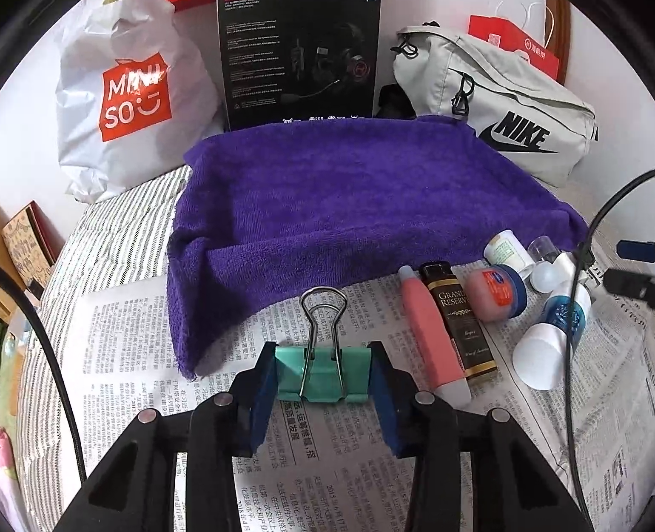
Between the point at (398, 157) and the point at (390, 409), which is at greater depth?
The point at (398, 157).
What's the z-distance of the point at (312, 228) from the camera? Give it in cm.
18.1 cm.
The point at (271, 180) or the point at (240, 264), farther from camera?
The point at (271, 180).
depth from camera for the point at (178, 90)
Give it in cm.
19.4 cm.
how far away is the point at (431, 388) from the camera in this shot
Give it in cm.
10.7 cm.
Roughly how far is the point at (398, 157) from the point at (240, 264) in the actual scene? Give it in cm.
23.1 cm.
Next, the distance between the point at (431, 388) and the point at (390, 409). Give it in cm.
4.9 cm.
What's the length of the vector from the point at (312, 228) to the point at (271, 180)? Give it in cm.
8.3 cm.
